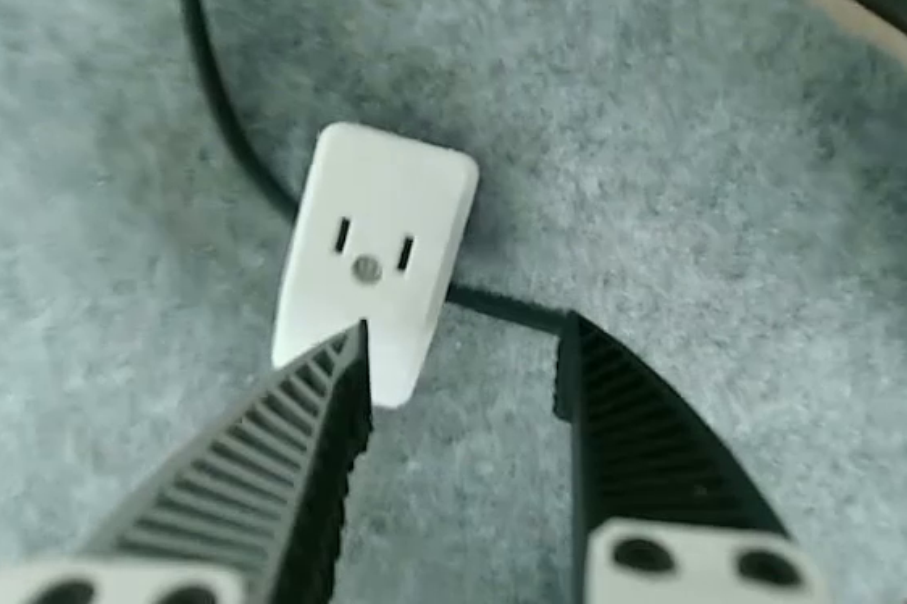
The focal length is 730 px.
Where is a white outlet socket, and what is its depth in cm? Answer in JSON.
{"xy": [370, 252], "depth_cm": 14.8}
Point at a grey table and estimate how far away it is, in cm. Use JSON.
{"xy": [706, 152], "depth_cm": 14.7}
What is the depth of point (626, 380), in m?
0.107
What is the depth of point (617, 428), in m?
0.096
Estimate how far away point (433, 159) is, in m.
0.145
